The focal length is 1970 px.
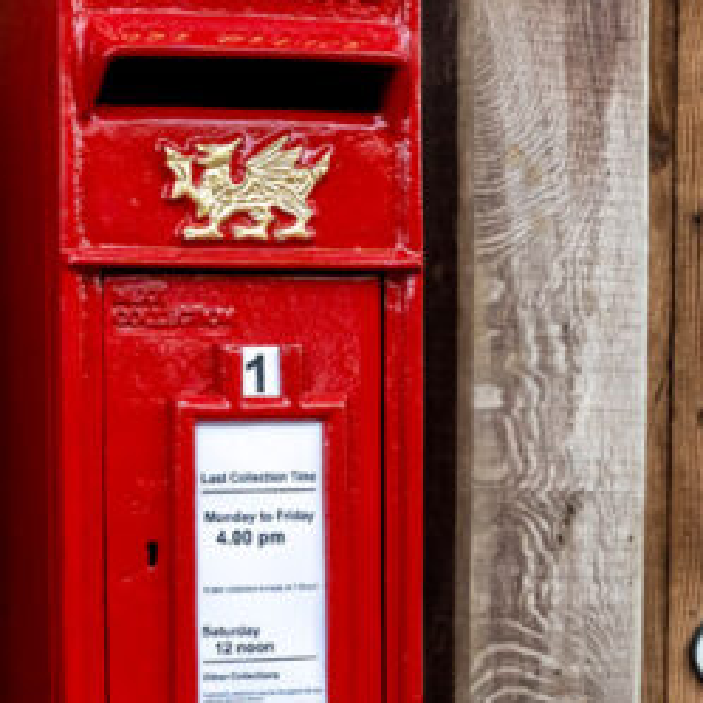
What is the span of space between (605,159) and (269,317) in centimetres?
54

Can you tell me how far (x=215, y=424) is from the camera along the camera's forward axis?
5.19ft

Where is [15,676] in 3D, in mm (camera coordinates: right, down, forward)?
(-283, 273, 1634)

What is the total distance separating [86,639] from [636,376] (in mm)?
716

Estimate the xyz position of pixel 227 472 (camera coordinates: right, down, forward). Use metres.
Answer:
(-0.10, 0.10, 1.58)

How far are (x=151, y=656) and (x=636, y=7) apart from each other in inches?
34.3

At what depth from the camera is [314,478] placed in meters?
1.62

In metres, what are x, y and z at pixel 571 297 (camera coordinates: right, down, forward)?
(0.22, -0.05, 1.99)

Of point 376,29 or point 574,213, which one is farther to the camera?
point 574,213

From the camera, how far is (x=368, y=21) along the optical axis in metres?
1.64

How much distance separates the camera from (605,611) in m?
1.99

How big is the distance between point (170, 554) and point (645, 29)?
0.80m

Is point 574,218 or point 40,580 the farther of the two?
point 574,218

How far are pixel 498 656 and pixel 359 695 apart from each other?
36 centimetres

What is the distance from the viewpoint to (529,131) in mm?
1993

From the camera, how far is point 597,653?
78.2 inches

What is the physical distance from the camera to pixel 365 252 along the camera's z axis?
1.64 m

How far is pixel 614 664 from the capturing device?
6.54 feet

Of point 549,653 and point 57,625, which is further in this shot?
point 549,653

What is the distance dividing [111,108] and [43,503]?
317mm

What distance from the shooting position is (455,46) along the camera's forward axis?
1987mm
